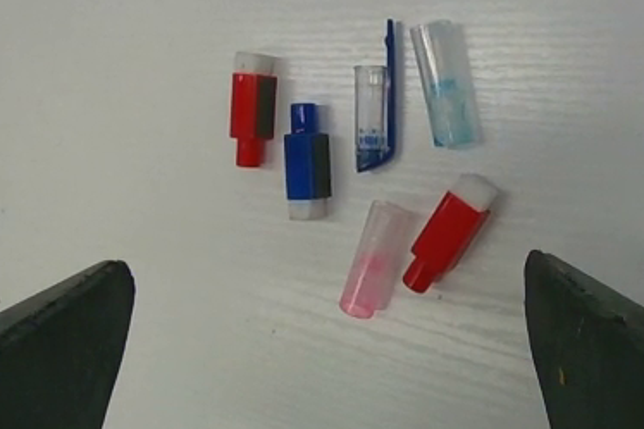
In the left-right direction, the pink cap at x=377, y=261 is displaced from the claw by 15 millimeters to the right.
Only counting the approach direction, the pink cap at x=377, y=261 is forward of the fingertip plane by 42 millimeters.
